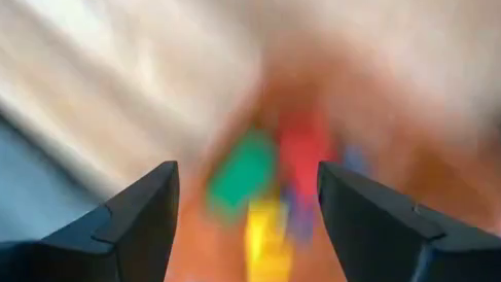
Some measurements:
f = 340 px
forward fingertip travel left to the green block = 122 millimetres.
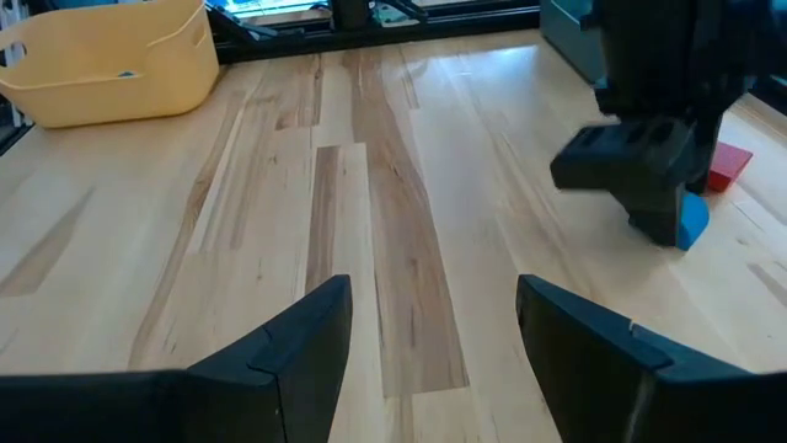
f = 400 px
forward fingertip travel left to the blue block at (695,215) = 136 millimetres.
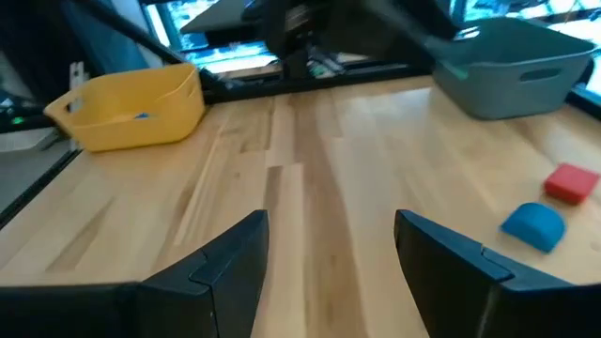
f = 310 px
forward fingertip travel left to the blue block at (535,223) = 118 millimetres.
